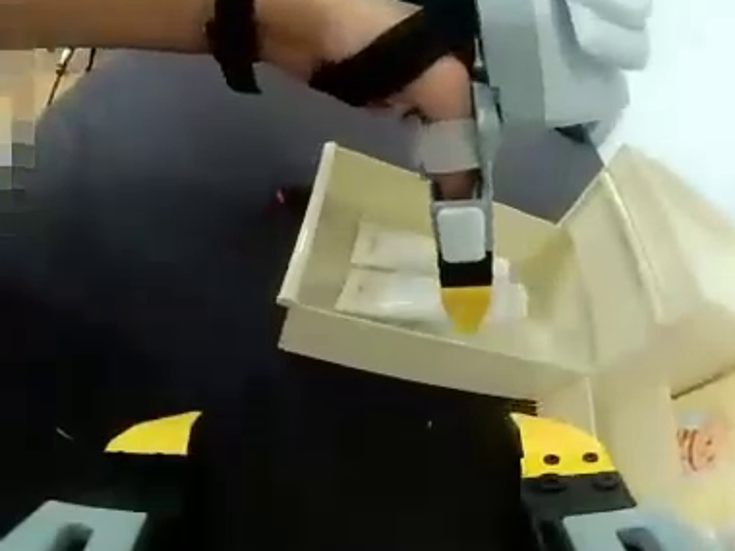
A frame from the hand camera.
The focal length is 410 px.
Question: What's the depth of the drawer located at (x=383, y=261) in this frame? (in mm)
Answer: 282 mm

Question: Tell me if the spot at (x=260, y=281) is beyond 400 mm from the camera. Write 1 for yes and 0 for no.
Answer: 0

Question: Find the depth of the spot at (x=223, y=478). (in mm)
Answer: 178 mm

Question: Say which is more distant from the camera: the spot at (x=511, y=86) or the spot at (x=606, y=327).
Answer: the spot at (x=606, y=327)

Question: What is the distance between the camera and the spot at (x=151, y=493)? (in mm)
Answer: 69 mm

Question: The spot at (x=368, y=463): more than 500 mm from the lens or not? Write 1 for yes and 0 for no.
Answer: 0

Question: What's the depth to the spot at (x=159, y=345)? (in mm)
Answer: 204 mm

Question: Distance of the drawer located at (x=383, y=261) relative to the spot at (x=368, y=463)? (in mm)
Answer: 135 mm

